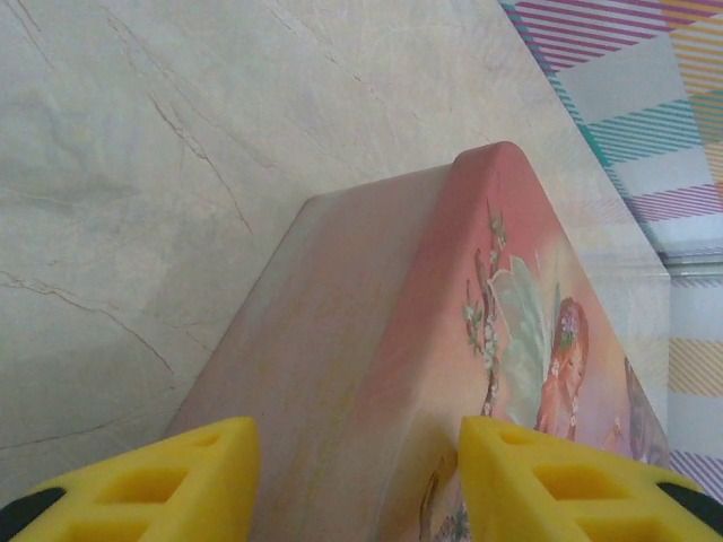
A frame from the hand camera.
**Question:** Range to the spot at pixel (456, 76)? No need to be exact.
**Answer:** ~27 cm

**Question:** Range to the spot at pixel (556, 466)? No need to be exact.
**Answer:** ~7 cm

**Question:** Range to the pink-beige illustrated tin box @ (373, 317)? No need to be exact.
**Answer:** ~11 cm

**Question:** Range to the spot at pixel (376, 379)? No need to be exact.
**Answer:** ~10 cm

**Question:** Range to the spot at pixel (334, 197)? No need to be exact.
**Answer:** ~17 cm

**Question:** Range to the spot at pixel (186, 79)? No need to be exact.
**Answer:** ~15 cm

